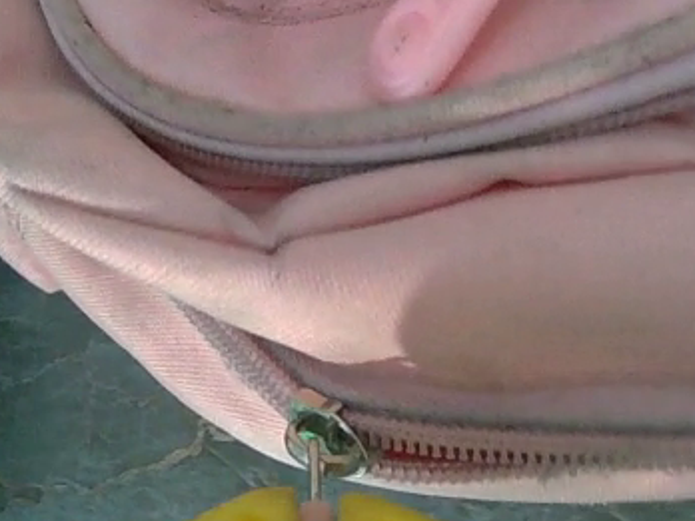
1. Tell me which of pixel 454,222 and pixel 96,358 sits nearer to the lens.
pixel 454,222
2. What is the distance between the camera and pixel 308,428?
11.6 centimetres
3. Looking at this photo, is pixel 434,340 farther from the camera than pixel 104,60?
no
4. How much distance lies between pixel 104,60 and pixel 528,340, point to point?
8.4 centimetres
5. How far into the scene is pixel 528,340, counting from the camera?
11.0 centimetres
